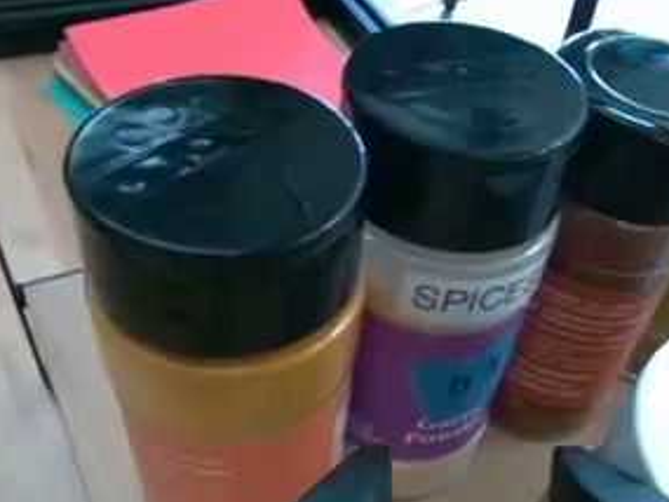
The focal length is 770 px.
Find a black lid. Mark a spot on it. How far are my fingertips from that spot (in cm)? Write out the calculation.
Where the fingertips would meet: pixel (480, 476), depth ≈ 10.9 cm
Black lid: pixel (217, 163), depth ≈ 11.2 cm
Forward = object depth - fingertip depth = 11.2 - 10.9 = 0.3 cm
Right of the fingertips ≈ -3.8 cm
Down from the fingertips ≈ -4.5 cm
Straight-line distance = sqrt(forward^2 + right^2 + down^2) = sqrt(0.3^2 + (-3.8)^2 + (-4.5)^2) = 5.9 cm
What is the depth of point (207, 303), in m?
0.11
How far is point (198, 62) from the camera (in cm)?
37.5
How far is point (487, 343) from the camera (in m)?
0.16
